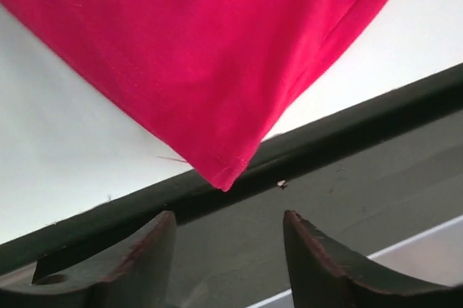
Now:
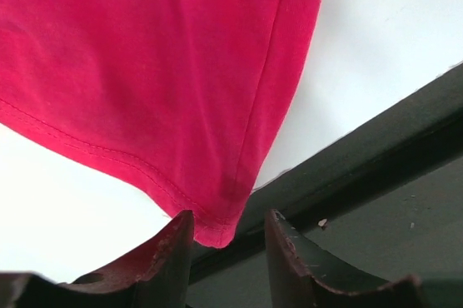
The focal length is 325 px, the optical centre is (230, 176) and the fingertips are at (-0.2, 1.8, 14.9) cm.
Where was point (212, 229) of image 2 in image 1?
[231, 171]
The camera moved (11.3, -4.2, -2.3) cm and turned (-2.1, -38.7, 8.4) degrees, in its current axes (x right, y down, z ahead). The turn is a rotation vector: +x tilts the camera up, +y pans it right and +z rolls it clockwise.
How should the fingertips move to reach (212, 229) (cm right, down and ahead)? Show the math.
Match in image 1: (231, 171)
Lens distortion: small
With the camera's turn undone = (231, 171) rotated by (2.1, 38.7, -8.4) degrees = (489, 136)
Shift in x = 489 − 212 = 277 px
Pixels from centre = 489 − 230 = 259 px
Depth = (focal length × move right − pixels from centre × move ahead) / shift = (325 × 11.3 − 259 × (-2.3)) / 277 = (3672.5 − (-595.7)) / 277 = 4268.2 / 277 = 15.4 cm
Right of the camera = (x − centre x) × depth / focal length = (212 − 230) × 15.4 / 325 = -0.9 cm
Down from the camera = (y − centre y) × depth / focal length = (229 − 176) × 15.4 / 325 = 2.5 cm
Offset = (right, down, depth) − fingertips = (-0.9, 2.5, 15.4) − (-0.2, 1.8, 14.9) = (-0.7, 0.7, 0.5) cm
Between the fingers? yes
